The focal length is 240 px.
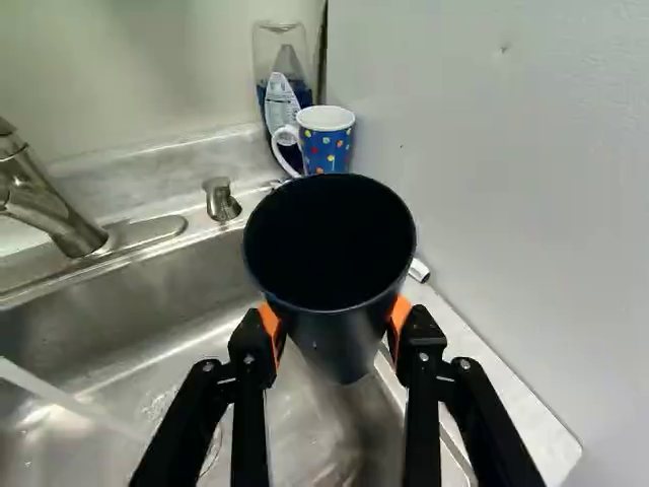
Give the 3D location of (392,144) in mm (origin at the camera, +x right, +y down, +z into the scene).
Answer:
(79, -145, 324)

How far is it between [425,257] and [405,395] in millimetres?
177

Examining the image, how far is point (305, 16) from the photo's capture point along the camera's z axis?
0.375 m

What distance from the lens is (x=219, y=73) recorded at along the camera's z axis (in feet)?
1.235

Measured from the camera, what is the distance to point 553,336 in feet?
0.737

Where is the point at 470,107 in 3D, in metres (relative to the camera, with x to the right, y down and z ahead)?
(0.125, -0.135, 0.221)

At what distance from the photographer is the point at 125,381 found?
418 millimetres

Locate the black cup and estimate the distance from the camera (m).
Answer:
(331, 254), 0.170 m

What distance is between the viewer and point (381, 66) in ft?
0.968

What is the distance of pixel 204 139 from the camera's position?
411 mm

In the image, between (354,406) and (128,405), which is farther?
(128,405)

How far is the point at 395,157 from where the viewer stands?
1.073ft

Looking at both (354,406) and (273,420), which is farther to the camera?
(273,420)

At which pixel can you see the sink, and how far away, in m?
(305,416), 0.408 m

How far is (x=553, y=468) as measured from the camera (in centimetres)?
22.2

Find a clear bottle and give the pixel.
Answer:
(280, 65)

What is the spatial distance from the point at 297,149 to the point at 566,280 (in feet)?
1.264

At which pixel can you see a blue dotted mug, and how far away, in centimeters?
[327, 153], 36.4 centimeters

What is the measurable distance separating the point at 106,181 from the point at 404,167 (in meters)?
0.453

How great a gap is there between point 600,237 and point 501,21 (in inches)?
7.00

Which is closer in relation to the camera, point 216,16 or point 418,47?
point 418,47
